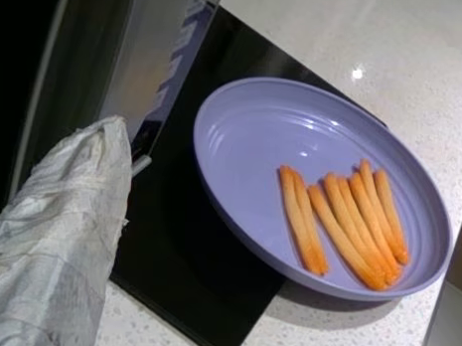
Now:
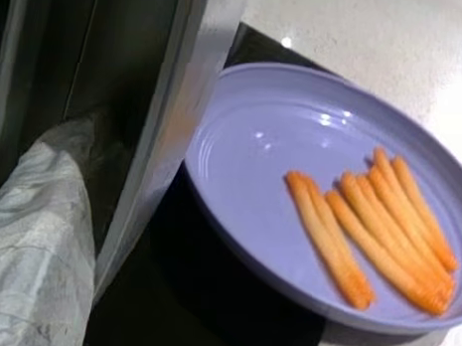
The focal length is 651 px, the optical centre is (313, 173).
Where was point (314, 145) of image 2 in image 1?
[306, 147]
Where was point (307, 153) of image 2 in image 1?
[299, 153]
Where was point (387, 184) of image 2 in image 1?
[364, 188]
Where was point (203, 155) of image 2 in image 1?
[213, 145]
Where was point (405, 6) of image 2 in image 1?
[436, 47]
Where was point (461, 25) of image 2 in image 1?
out of view
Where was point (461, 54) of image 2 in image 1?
out of view
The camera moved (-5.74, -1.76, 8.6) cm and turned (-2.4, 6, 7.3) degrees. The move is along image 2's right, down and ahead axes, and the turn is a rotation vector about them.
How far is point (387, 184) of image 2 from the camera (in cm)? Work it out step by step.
Same point in image 1: (364, 188)
Lens distortion: small
Corrected for the turn = (364, 188) rotated by (2.4, -6, -7.3) degrees = (296, 159)
Parallax in x = 296 - 387 = -91 px
Pixels from centre = 296 - 313 = -17 px
Depth = (focal length * move right - pixels from centre * move ahead) / parallax = (651 * (-5.74) - (-17) * 8.6) / (-91) = (-3736.74 - (-146.2)) / (-91) = -3590.54 / (-91) = 39.5 cm
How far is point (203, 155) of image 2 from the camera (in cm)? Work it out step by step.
Same point in image 1: (213, 145)
Lens distortion: small
Corrected for the turn = (213, 145) rotated by (2.4, -6, -7.3) degrees = (137, 134)
Parallax in x = 137 - 203 = -66 px
Pixels from centre = 137 - 313 = -176 px
Depth = (focal length * move right - pixels from centre * move ahead) / parallax = (651 * (-5.74) - (-176) * 8.6) / (-66) = (-3736.74 - (-1513.6)) / (-66) = -2223.14 / (-66) = 33.7 cm
